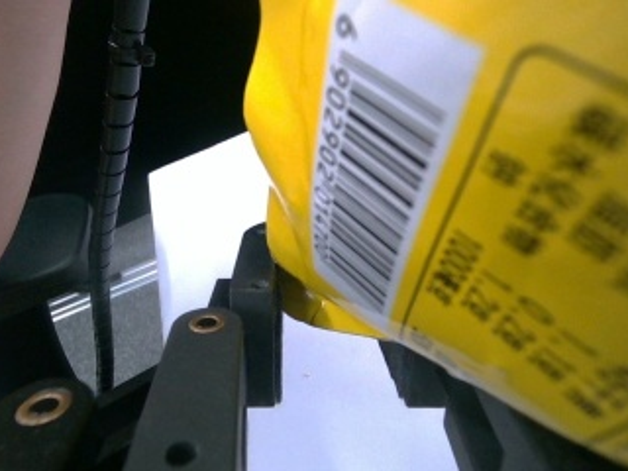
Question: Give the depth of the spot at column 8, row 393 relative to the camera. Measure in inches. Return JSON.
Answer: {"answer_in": 12}

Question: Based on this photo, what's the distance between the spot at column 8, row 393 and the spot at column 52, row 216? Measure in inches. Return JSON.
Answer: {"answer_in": 6}

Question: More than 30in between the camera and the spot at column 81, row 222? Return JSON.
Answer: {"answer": false}

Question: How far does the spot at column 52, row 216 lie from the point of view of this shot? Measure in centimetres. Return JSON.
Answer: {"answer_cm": 27}

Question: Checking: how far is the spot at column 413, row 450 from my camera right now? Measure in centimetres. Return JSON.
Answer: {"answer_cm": 18}

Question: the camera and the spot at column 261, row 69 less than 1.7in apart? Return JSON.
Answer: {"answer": false}

